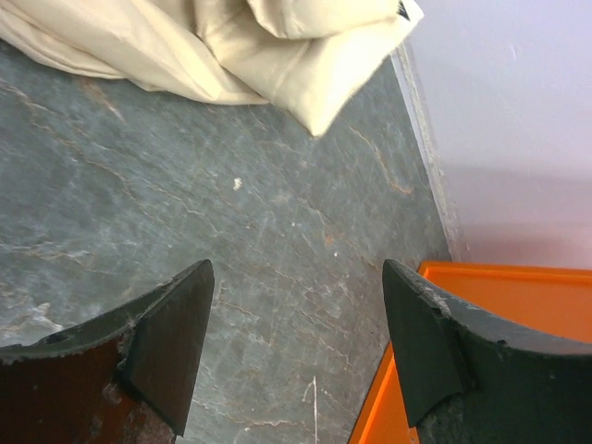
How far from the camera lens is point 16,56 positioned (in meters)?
0.18

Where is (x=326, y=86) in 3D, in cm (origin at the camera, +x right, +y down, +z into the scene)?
(1.5, -8.3, 22.1)

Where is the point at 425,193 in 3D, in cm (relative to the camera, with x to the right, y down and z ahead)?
(19.6, -4.4, 57.0)

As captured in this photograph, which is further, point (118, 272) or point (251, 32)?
point (251, 32)

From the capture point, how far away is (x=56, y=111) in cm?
18.9

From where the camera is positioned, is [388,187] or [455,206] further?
[455,206]

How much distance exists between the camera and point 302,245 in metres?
0.34

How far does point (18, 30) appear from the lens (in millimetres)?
153

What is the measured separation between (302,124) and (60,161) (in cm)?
13.9

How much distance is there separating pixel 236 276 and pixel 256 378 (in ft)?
0.29

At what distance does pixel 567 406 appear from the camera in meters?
0.05

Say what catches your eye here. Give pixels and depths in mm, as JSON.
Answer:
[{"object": "beige cloth", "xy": [231, 45], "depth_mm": 243}]

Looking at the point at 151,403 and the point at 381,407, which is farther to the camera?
the point at 381,407

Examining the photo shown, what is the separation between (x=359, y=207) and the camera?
416mm

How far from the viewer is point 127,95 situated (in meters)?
0.22

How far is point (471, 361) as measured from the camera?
0.215 feet

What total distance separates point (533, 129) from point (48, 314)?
0.55m

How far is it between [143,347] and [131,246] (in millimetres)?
145
